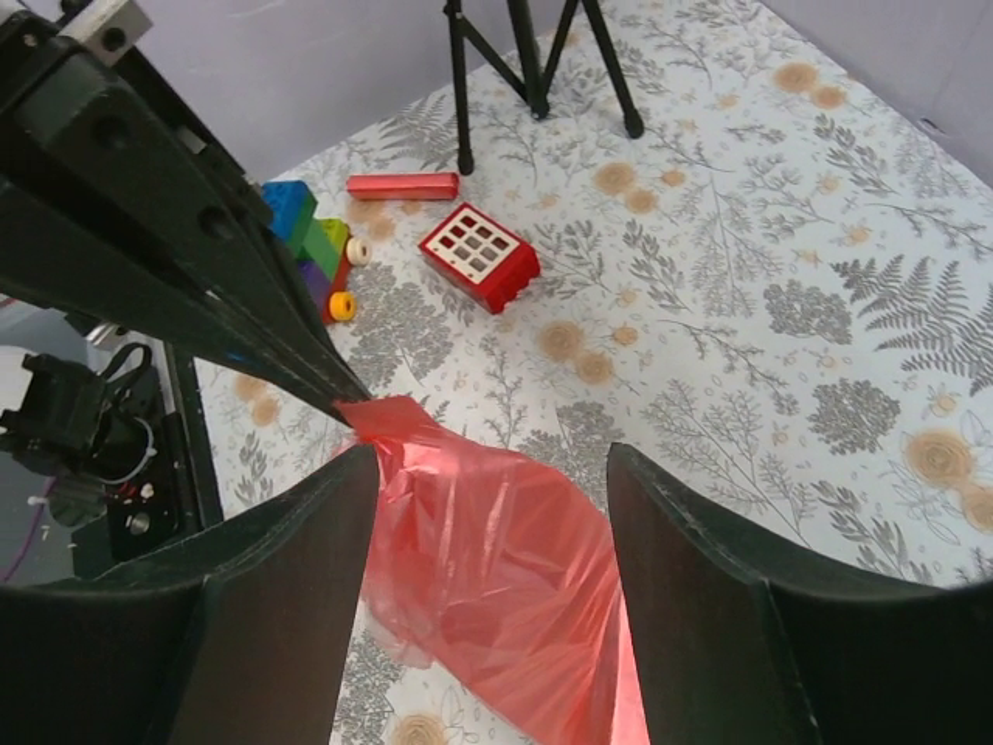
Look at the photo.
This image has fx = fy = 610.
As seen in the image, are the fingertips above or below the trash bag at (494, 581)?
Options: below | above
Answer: above
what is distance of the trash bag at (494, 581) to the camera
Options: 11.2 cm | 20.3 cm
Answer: 20.3 cm
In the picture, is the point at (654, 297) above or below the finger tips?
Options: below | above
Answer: above
